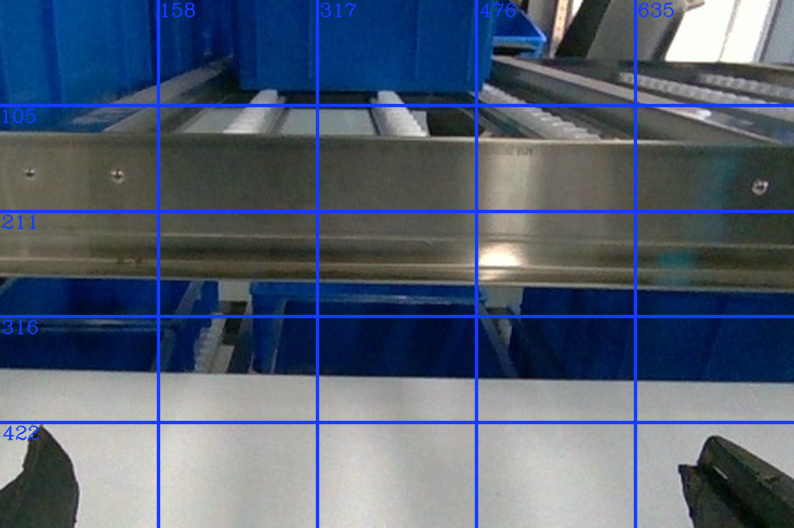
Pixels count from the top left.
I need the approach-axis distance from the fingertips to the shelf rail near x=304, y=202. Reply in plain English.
37.9 cm.
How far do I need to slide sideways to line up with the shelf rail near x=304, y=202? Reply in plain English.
Maybe 1.7 cm to the left.
